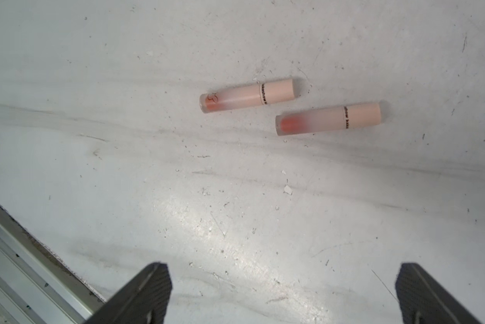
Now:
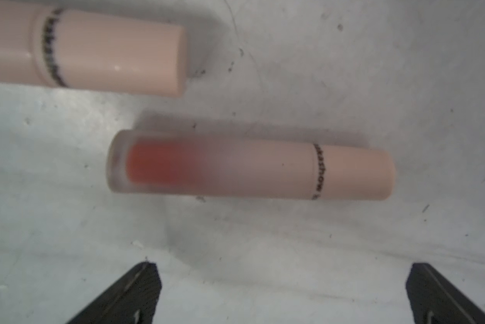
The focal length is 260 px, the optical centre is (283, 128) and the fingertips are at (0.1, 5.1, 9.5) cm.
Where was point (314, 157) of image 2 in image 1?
[343, 111]
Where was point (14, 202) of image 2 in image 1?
[244, 156]
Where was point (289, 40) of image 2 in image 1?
[326, 77]
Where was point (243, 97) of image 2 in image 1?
[315, 100]
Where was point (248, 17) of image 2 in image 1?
[311, 74]
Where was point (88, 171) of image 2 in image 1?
[266, 139]
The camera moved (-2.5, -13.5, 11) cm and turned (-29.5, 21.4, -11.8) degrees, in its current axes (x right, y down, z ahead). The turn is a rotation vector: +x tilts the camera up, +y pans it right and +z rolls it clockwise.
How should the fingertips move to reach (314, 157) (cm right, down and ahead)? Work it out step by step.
Match in image 1: (343, 111)
Lens distortion: small
With the camera's turn undone = (343, 111) rotated by (29.5, -21.4, 11.8) degrees = (263, -36)
Parallax in y = -36 - 157 = -193 px
Pixels from centre = -36 - 128 = -164 px
Depth = (focal length * move down - pixels from centre * move ahead) / parallax = (260 * (-13.5) - (-164) * 11) / (-193) = (-3510 - (-1804)) / (-193) = -1706 / (-193) = 8.8 cm
Right of the camera = (x - centre x) * depth / focal length = (314 - 283) * 8.8 / 260 = 1.0 cm
Down from the camera = (y - centre y) * depth / focal length = (157 - 128) * 8.8 / 260 = 1.0 cm
From the fingertips = (right, down, depth) - fingertips = (1.0, 1.0, 8.8) - (0.1, 5.1, 9.5) = (0.9, -4.1, -0.7) cm
Between the fingers? no
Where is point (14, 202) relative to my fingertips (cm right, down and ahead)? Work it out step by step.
Match in image 1: (244, 156)
Lens distortion: small
With the camera's turn undone = (244, 156) rotated by (29.5, -21.4, 11.8) degrees = (131, -15)
Parallax in y = -15 - 202 = -217 px
Pixels from centre = -15 - 128 = -143 px
Depth = (focal length * move down - pixels from centre * move ahead) / parallax = (260 * (-13.5) - (-143) * 11) / (-217) = (-3510 - (-1573)) / (-217) = -1937 / (-217) = 8.9 cm
Right of the camera ~ -9.3 cm
Down from the camera ~ 2.4 cm
From the fingertips = (right, down, depth) - fingertips = (-9.3, 2.4, 8.9) - (0.1, 5.1, 9.5) = (-9.4, -2.7, -0.6) cm
Between the fingers? no
